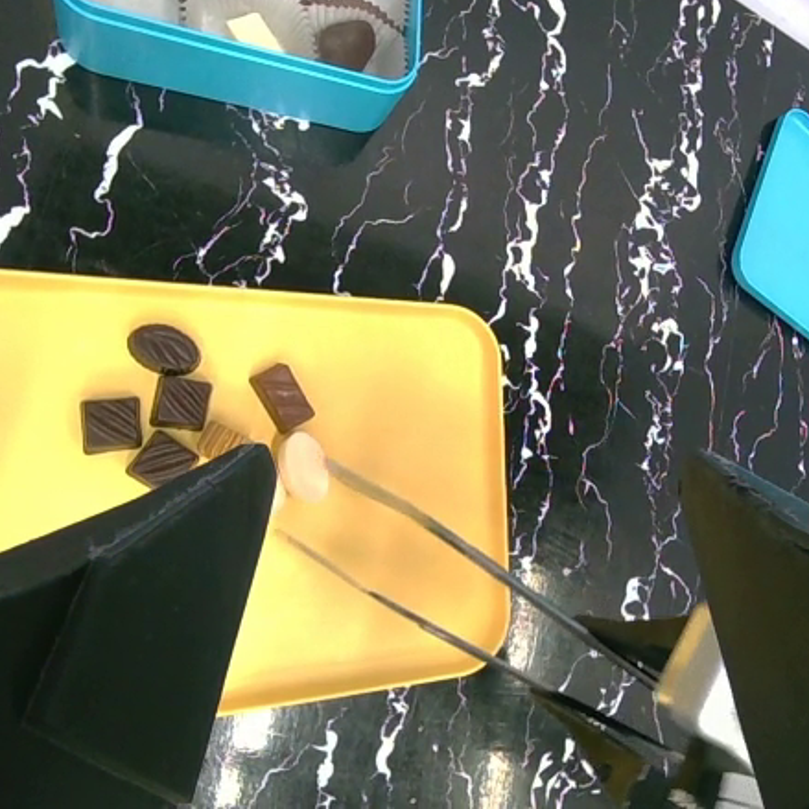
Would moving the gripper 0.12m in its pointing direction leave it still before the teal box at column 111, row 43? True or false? true
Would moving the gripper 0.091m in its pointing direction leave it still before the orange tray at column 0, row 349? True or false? true
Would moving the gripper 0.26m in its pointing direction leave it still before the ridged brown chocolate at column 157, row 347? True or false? false
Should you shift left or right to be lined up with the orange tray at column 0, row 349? left
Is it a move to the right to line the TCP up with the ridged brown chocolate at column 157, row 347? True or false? false
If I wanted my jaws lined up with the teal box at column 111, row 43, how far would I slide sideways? left: 18.7cm
